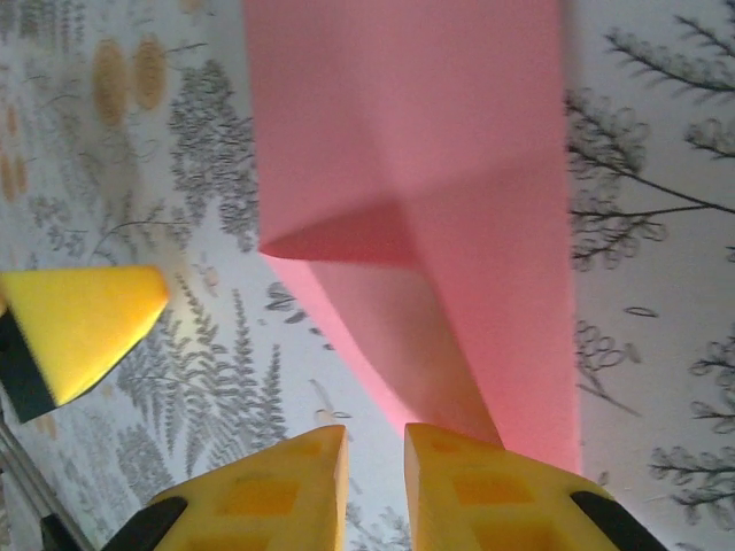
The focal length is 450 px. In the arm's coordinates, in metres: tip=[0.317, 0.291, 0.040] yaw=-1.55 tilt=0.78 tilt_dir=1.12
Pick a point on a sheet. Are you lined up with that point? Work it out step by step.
Sheet: at (459, 172)
Going straight down, the gripper lands at: (444, 406)
Error right in the image ≈ 0.006 m
Error up in the image ≈ 0.057 m
Image right, in the arm's axes = (cos(yaw), sin(yaw)) = (cos(-1.55), sin(-1.55)) = (0.021, -1.000)
Image up, in the arm's axes = (-sin(yaw), cos(yaw)) = (1.000, 0.021)
Move = error right * image right + error up * image up = 0.006 * (0.021, -1.000) + 0.057 * (1.000, 0.021) = (0.057, -0.005) m
New position = tip + move = (0.317, 0.291) + (0.057, -0.005) = (0.374, 0.286) m
Length of the move = sqrt(0.057^2 + (-0.005)^2) = 0.057 m
Lined up (within 0.02 m)? 0.057 >= 0.02, so no
